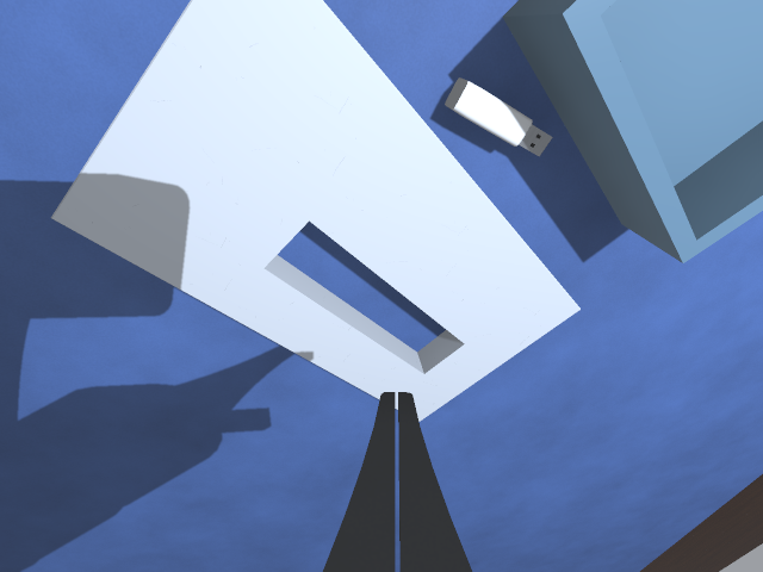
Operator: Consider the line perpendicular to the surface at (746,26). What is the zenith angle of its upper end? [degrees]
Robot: 0 degrees.
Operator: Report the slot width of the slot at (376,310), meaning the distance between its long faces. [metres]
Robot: 0.027 metres.
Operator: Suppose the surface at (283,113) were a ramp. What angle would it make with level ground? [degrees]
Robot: 0 degrees.
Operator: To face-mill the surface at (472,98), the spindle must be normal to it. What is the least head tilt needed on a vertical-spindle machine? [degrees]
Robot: 2 degrees.
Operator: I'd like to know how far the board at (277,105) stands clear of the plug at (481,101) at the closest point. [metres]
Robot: 0.010 metres.
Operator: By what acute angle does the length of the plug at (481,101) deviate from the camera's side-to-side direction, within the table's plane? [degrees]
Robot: 27 degrees.
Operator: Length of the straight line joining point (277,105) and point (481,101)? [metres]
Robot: 0.068 metres.
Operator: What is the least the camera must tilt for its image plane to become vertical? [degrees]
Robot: 54 degrees.
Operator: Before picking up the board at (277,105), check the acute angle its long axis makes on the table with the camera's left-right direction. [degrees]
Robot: 46 degrees.
